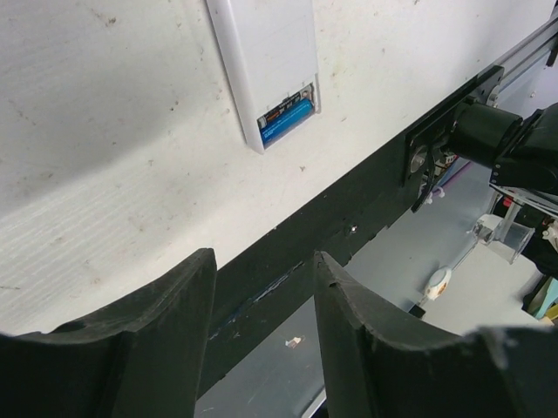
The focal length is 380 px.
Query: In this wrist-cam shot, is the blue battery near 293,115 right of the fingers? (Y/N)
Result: Y
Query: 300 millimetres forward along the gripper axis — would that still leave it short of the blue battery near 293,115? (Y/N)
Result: N
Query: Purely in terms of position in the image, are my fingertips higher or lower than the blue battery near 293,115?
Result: lower
